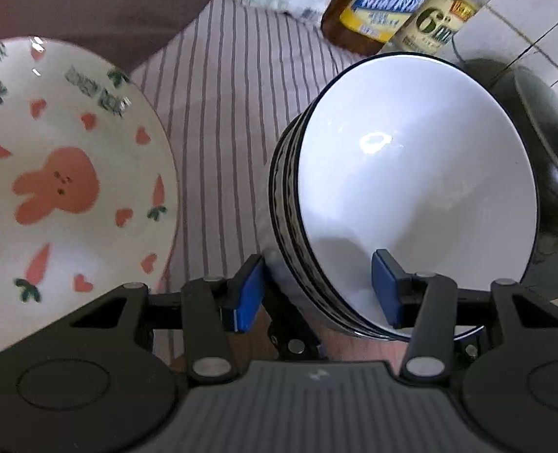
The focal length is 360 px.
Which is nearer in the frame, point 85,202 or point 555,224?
point 85,202

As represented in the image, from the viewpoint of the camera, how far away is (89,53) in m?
0.19

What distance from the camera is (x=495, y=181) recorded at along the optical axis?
6.34 inches

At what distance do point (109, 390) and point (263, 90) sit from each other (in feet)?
0.95

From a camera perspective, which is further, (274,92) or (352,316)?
(274,92)

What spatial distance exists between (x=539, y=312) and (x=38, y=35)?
1.138ft

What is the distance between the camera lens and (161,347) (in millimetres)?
186

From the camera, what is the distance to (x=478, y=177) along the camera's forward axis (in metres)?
0.17

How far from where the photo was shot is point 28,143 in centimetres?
18.1

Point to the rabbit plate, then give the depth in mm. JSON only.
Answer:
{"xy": [44, 187], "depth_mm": 179}

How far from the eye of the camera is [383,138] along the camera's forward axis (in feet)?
0.59

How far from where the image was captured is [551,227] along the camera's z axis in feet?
1.35

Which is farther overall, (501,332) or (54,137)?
(54,137)

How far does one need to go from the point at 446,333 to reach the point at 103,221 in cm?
18.1

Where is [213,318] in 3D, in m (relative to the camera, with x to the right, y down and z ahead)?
(-0.016, 0.022, 0.084)

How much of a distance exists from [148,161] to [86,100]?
0.205ft

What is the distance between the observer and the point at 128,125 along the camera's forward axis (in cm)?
19.9

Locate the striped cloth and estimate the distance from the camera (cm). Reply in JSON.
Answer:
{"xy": [224, 108], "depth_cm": 27.6}

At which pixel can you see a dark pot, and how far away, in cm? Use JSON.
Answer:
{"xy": [552, 149], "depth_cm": 34.7}

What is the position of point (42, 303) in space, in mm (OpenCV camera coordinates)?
(-126, 45, 161)
